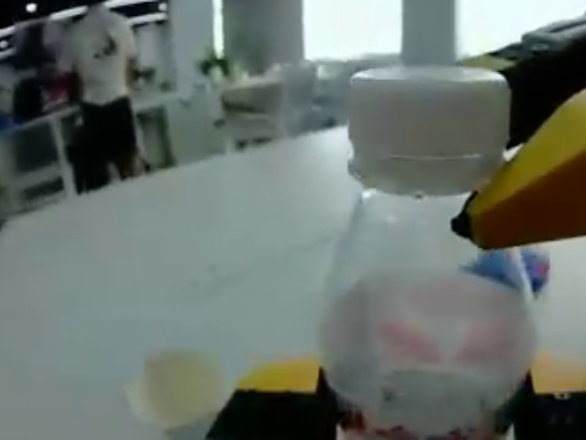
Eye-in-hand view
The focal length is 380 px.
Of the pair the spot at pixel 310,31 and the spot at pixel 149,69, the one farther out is the spot at pixel 149,69.
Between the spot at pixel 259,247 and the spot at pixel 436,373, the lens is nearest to the spot at pixel 436,373.
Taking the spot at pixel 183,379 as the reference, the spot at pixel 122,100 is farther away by 85.1 inches.
